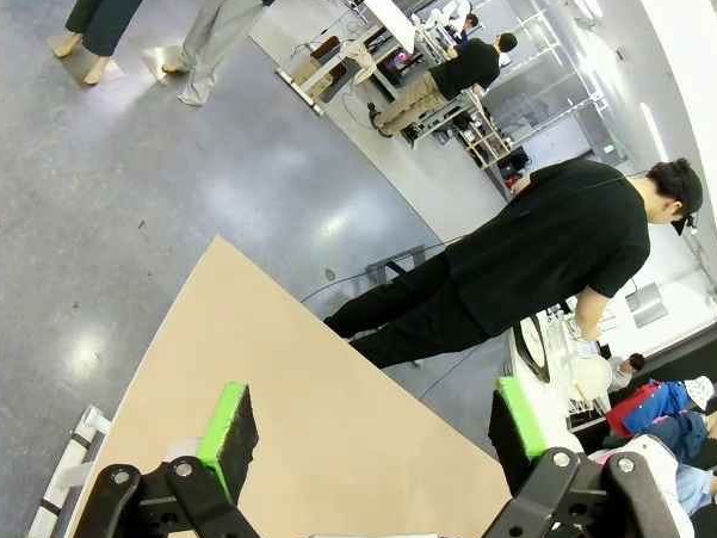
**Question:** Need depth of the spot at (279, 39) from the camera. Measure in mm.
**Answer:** About 3140mm.

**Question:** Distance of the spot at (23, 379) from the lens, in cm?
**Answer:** Approximately 93.0cm.

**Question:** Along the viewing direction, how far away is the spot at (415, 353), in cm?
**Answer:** It's roughly 133.7cm from the lens.

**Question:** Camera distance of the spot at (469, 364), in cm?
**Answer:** It's about 318.1cm away.

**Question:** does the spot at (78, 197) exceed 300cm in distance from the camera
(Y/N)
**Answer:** N

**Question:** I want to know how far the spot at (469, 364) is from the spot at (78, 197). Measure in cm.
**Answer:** Straight line: 281.1cm.

